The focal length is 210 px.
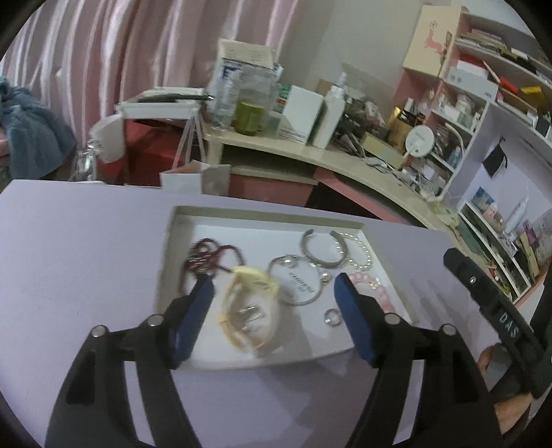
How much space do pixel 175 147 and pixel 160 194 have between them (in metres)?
0.347

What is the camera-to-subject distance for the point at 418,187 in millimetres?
776

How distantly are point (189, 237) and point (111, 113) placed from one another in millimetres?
840

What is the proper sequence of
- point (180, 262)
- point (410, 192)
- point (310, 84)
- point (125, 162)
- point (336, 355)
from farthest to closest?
point (310, 84) → point (410, 192) → point (125, 162) → point (180, 262) → point (336, 355)

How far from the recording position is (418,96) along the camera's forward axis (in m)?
0.900

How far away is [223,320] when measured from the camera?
0.540 feet

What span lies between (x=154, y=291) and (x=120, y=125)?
45.3cm

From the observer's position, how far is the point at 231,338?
156 mm

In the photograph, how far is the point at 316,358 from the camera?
0.583ft

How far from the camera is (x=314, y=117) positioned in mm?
636

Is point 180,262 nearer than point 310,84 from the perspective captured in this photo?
Yes

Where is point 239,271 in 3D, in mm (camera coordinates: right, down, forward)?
(-34, 45, 194)

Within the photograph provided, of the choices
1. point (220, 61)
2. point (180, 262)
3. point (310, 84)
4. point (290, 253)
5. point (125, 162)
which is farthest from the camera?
point (310, 84)

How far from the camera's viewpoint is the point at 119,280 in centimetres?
17.4

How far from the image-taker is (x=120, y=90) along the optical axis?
22.10 inches

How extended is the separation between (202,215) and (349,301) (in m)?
0.220

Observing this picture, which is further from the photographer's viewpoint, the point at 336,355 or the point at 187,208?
the point at 187,208

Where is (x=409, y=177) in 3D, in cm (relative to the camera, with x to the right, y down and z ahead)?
(60.0, -21.1, 81.1)

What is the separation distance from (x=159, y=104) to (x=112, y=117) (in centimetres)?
13.7

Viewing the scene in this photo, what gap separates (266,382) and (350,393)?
0.289ft

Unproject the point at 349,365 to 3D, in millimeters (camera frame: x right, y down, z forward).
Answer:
(77, 147, 179)

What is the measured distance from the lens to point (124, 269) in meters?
0.185

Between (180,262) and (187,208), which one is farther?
(187,208)
